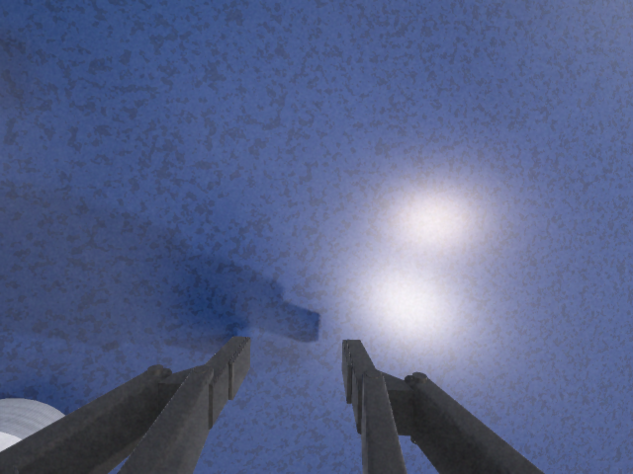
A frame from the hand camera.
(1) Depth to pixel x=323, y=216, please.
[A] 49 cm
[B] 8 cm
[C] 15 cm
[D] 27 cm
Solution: [C]
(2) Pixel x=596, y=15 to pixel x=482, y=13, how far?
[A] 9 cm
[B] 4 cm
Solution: [A]
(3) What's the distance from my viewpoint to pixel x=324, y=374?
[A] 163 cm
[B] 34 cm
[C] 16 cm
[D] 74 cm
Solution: [C]
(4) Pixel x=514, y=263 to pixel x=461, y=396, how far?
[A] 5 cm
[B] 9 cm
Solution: [B]
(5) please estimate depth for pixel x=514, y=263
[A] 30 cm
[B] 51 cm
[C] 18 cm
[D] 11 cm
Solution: [C]
